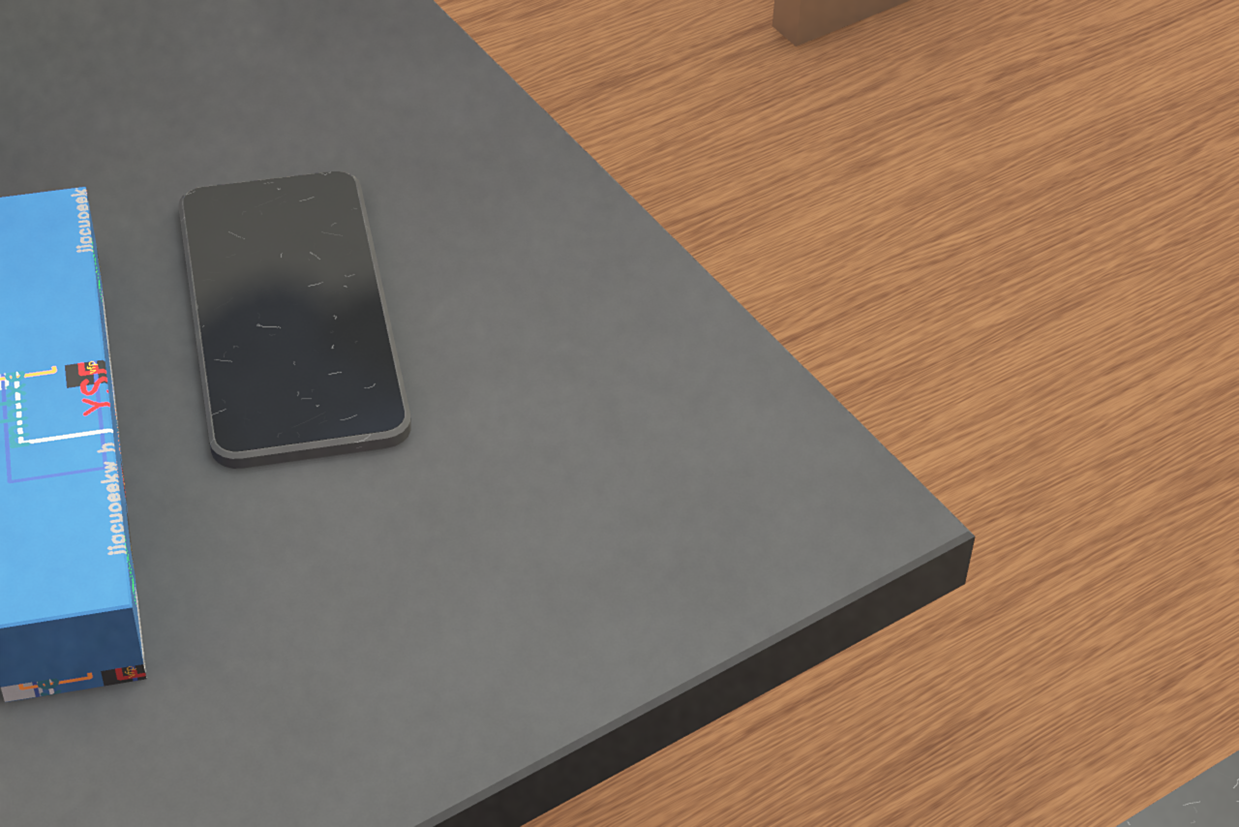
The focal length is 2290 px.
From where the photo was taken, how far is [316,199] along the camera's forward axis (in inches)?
34.97

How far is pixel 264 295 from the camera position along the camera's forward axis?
0.850 meters

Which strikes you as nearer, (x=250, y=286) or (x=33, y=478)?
(x=33, y=478)

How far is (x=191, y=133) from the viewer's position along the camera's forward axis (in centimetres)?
92.7

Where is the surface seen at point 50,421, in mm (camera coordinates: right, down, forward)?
(-189, 3, 762)

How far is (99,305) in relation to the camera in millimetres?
805

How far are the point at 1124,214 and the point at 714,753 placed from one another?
28.19 inches

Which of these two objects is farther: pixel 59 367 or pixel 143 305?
pixel 143 305

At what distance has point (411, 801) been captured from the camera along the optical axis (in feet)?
2.322

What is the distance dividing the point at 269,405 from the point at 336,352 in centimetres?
3.4

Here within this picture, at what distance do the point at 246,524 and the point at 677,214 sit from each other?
1309mm

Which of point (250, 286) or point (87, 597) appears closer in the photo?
point (87, 597)

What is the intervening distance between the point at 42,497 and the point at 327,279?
16.1cm

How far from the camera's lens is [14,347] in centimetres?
78.6

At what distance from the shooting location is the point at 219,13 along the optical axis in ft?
3.225

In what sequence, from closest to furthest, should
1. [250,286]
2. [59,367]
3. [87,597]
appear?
[87,597] → [59,367] → [250,286]

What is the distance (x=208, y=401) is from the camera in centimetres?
81.2

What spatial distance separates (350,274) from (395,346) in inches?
1.61

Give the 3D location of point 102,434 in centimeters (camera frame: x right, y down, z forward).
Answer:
(-17.1, 0.7, 75.9)

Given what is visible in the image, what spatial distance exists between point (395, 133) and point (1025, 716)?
0.915m

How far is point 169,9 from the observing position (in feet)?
3.228

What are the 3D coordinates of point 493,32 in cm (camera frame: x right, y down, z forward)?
(-12.4, -37.3, 224.1)

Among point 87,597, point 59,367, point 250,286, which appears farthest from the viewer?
point 250,286
